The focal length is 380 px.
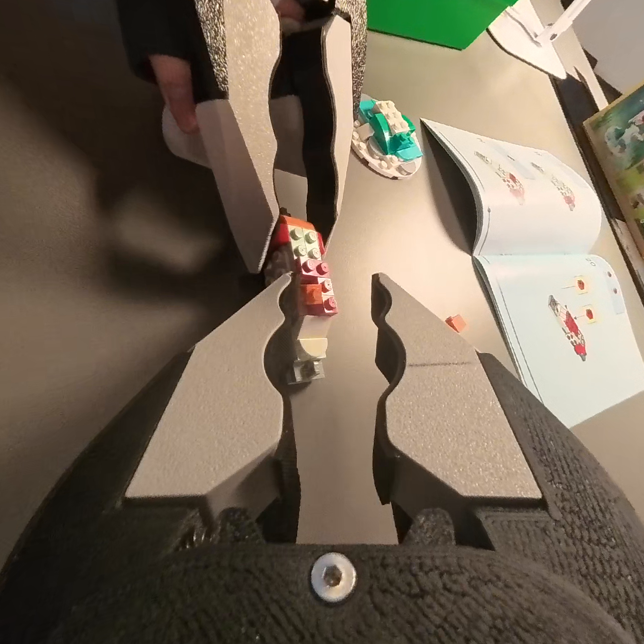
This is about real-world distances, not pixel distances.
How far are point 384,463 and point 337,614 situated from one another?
3.1 cm

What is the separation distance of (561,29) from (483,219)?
0.409 metres

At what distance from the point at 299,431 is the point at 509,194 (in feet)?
0.752

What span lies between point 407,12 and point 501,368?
32.8 centimetres

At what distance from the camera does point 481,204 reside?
0.252m

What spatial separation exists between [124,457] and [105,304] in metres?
0.089

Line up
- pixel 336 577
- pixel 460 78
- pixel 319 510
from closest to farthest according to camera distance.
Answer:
pixel 336 577 < pixel 319 510 < pixel 460 78

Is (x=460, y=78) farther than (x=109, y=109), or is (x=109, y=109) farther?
(x=460, y=78)

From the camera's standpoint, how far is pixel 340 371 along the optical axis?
18.1 centimetres

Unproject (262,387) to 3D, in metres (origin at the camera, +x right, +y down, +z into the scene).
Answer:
(-0.013, 0.015, 0.086)

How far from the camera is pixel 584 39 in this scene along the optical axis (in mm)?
2722

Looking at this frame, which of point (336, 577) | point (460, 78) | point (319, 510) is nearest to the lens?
point (336, 577)

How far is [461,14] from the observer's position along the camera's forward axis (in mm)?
318

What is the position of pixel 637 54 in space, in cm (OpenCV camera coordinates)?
(256.2, -215.8, 294.5)

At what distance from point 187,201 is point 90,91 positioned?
0.204 feet

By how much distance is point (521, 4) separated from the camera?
51.2cm

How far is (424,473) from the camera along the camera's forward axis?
6.7 cm

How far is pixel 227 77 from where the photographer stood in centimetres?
12.0

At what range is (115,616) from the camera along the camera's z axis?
0.160 ft

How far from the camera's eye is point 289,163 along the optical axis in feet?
0.606

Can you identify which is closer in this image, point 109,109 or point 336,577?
point 336,577

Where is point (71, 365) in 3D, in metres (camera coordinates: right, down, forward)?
(-0.084, 0.015, 0.133)

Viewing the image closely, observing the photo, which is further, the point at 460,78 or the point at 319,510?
the point at 460,78
